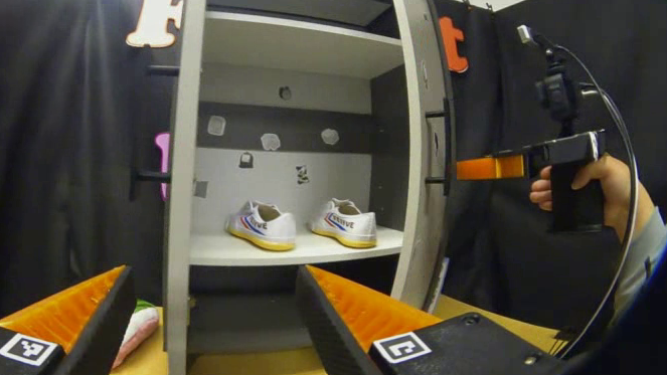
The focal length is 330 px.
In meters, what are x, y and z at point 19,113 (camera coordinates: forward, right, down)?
(0.479, -0.744, -0.174)

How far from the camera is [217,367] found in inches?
21.03

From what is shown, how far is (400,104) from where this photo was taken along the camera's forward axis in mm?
708

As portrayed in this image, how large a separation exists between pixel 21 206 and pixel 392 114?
975mm

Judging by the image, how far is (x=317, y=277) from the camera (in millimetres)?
152

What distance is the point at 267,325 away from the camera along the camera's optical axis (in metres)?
0.563

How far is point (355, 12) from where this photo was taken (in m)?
0.700

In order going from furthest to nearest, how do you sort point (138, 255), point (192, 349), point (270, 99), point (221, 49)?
point (138, 255), point (270, 99), point (221, 49), point (192, 349)

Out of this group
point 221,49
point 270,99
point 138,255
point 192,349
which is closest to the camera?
point 192,349

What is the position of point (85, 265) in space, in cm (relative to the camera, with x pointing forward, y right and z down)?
(80.9, -77.1, 34.9)

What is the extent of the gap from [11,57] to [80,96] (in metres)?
0.322

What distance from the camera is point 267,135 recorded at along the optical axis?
2.318ft

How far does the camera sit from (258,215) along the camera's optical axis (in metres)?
0.553

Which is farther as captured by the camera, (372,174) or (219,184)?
(372,174)

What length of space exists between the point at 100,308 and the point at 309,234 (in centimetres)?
58.9

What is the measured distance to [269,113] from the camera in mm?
702

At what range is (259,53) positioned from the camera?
1.988 ft

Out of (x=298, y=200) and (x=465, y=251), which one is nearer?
(x=298, y=200)

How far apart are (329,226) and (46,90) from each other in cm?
87.0

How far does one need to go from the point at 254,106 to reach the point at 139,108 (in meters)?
0.443

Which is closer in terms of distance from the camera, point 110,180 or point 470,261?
point 110,180

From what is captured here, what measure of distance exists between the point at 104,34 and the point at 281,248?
0.956m

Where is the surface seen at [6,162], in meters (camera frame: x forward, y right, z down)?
(0.454, -0.735, -0.023)
